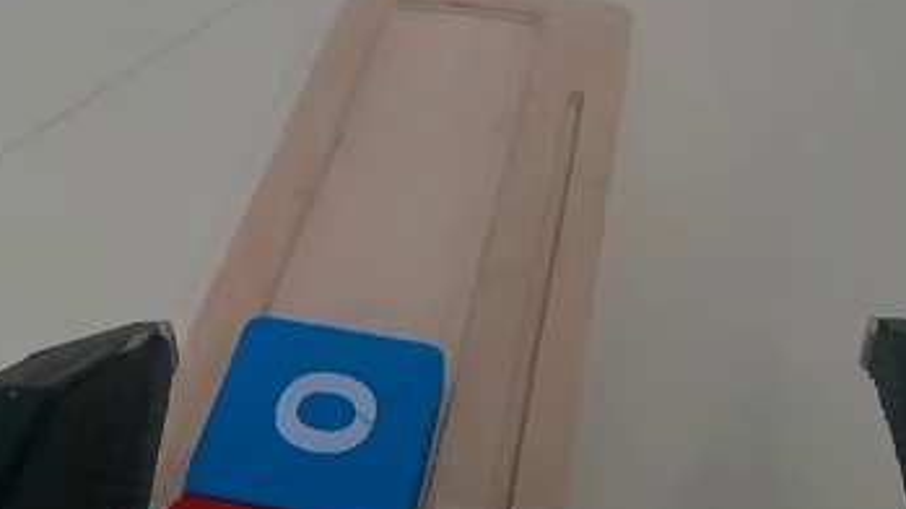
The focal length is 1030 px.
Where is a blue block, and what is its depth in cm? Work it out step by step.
Pixel: (320, 427)
Opposite edges: (217, 396), (429, 449)
Span in the image = sqrt((429 - 217)**2 + (449 - 396)**2) = 219 px
Physical span ~ 3.0 cm
Depth = focal length * physical span / span in the image = 1030 * 3.0 / 219 = 14.1 cm
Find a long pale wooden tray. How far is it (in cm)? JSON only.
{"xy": [429, 203], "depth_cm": 18.7}
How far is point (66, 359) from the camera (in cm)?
8.7
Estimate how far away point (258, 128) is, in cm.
20.3
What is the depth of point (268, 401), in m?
0.141
